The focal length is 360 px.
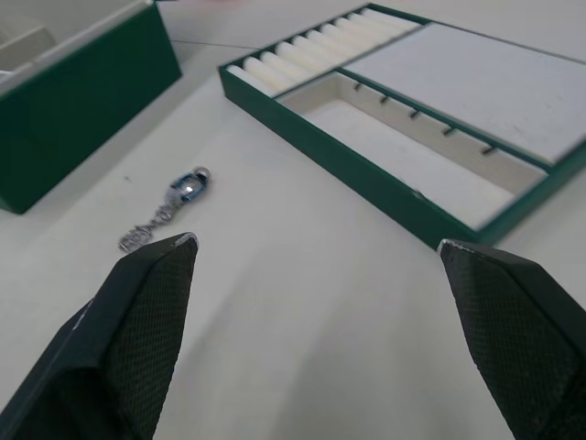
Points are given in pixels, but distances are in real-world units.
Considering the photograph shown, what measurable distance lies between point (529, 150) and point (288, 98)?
13.6 centimetres

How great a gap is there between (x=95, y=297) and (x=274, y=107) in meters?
0.176

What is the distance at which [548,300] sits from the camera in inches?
2.55

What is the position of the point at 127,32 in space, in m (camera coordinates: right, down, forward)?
(-0.115, -0.134, 0.248)

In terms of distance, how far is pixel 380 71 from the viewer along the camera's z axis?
8.92 inches

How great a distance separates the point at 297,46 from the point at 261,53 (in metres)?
0.029

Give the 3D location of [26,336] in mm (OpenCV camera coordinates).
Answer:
(-117, 50, 155)

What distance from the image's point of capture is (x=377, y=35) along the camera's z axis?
0.267 meters

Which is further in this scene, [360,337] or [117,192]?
[117,192]

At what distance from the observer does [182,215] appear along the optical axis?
0.633ft

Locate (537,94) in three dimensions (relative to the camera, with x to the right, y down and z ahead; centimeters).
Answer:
(13.4, -6.9, 19.0)

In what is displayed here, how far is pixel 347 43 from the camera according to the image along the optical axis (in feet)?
0.871

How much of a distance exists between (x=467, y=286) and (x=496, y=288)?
1.3 cm

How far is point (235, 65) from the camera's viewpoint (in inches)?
10.35

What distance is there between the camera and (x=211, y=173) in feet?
0.703

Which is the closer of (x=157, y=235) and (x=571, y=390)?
(x=571, y=390)

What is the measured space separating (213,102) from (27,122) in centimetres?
12.0

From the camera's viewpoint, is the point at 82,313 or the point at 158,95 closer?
the point at 82,313

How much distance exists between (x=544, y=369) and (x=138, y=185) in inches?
8.35

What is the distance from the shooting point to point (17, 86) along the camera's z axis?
198 millimetres

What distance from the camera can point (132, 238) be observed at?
0.186 m

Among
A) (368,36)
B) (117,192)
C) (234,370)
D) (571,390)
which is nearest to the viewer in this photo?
(571,390)

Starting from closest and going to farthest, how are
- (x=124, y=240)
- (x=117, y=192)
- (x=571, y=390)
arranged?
(x=571, y=390) → (x=124, y=240) → (x=117, y=192)
